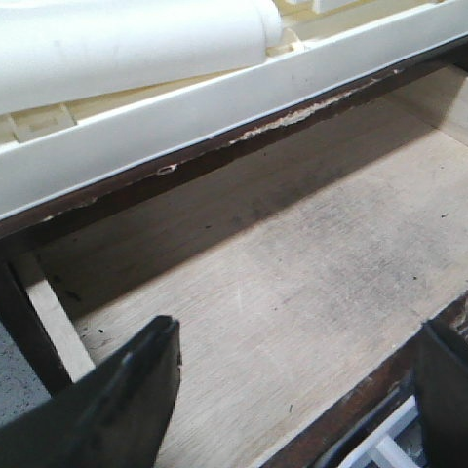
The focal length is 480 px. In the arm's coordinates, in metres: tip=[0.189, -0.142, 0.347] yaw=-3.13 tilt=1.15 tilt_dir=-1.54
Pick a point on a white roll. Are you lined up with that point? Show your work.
White roll: pixel (56, 51)
Where the gripper would land if it went straight down: (298, 433)
Offset right in the picture ≈ -0.085 m
Offset up in the picture ≈ 0.100 m
Picture right, in the arm's axes = (cos(yaw), sin(yaw)) = (cos(-3.13), sin(-3.13)) = (-1.000, -0.012)
Picture up, in the arm's axes = (-sin(yaw), cos(yaw)) = (0.012, -1.000)
Move = offset right × picture right + offset up × picture up = -0.085 × (-1.000, -0.012) + 0.100 × (0.012, -1.000) = (0.086, -0.099) m
Target = tip + move = (0.189, -0.142) + (0.086, -0.099) = (0.275, -0.241) m
Distance to move = √(0.086² + (-0.099)²) = 0.131 m
Lined up (within 0.02 m)? 0.131 ≥ 0.02, so no
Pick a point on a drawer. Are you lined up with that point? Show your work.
Drawer: pixel (300, 260)
Where the gripper would land if it went straight down: (298, 433)
Offset right in the picture ≈ 0.000 m
Offset up in the picture ≈ 0.124 m
Picture right, in the arm's axes = (cos(yaw), sin(yaw)) = (cos(-3.13), sin(-3.13)) = (-1.000, -0.012)
Picture up, in the arm's axes = (-sin(yaw), cos(yaw)) = (0.012, -1.000)
Move = offset right × picture right + offset up × picture up = 0.000 × (-1.000, -0.012) + 0.124 × (0.012, -1.000) = (0.001, -0.124) m
Target = tip + move = (0.189, -0.142) + (0.001, -0.124) = (0.190, -0.266) m
Distance to move = √(0.001² + (-0.124)²) = 0.124 m
Lined up (within 0.02 m)? 0.124 ≥ 0.02, so no
